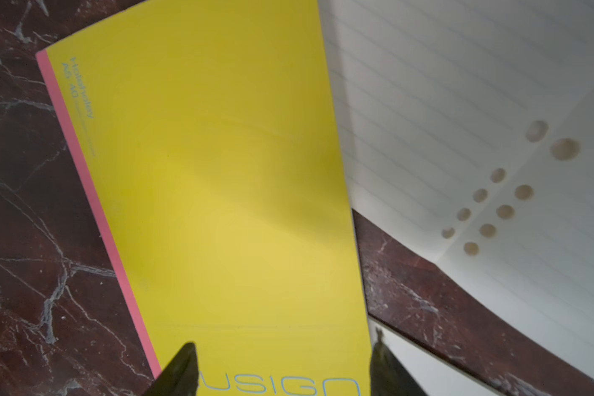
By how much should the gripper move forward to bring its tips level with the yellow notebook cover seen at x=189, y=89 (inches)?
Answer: 3.1
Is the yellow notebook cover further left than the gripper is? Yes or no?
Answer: Yes
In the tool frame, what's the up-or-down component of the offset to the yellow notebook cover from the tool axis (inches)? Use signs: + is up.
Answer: +2.7
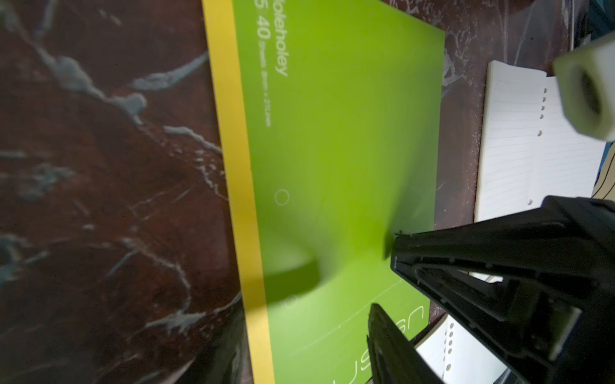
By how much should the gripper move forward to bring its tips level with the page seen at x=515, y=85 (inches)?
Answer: 7.0
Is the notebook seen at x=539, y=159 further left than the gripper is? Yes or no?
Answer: No
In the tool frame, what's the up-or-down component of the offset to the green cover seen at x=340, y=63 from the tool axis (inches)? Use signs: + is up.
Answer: +3.7
